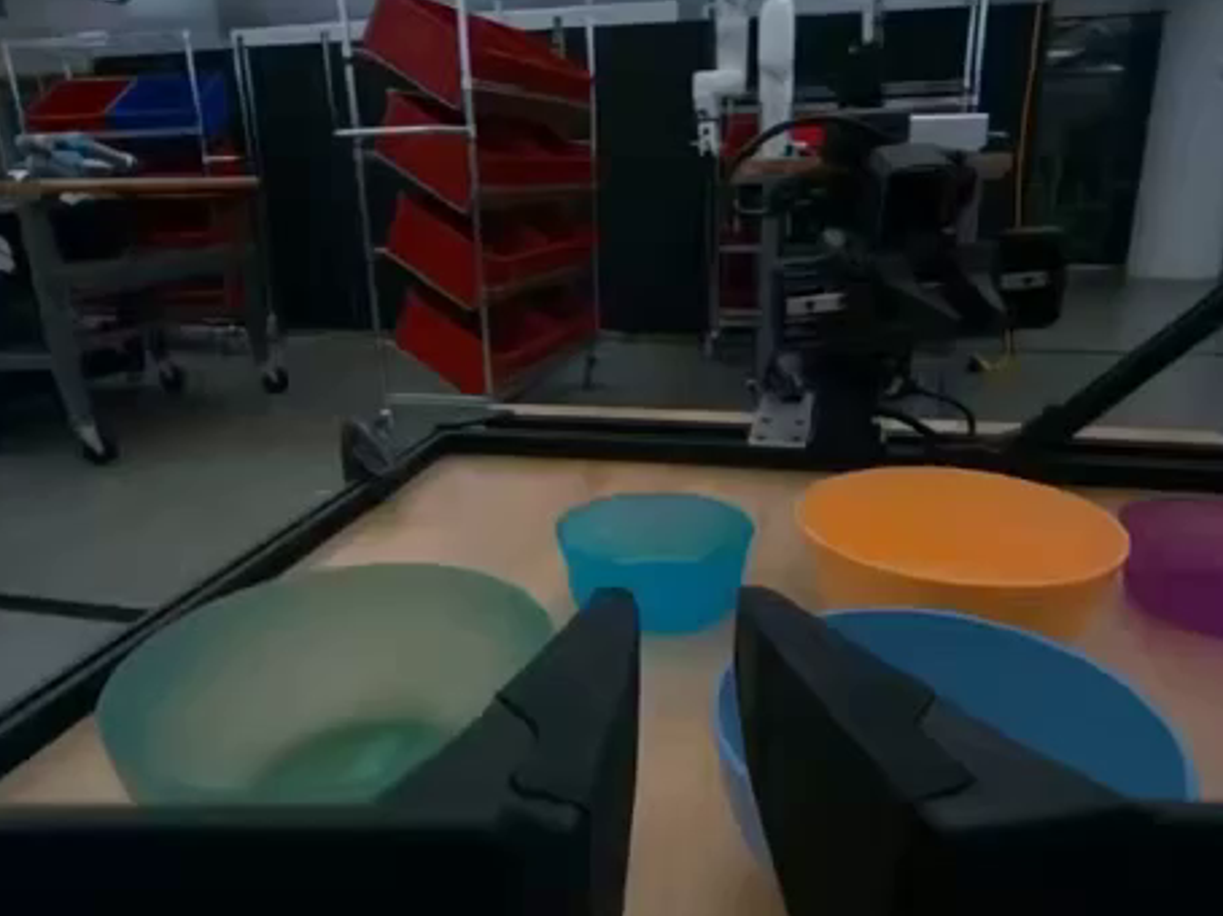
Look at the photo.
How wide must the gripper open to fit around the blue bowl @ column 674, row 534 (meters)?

0.103 m.

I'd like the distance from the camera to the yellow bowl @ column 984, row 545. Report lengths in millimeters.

539 mm.

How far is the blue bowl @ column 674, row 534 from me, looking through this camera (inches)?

22.5 in.

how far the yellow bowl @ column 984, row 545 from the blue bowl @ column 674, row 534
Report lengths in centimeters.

19.3 cm.

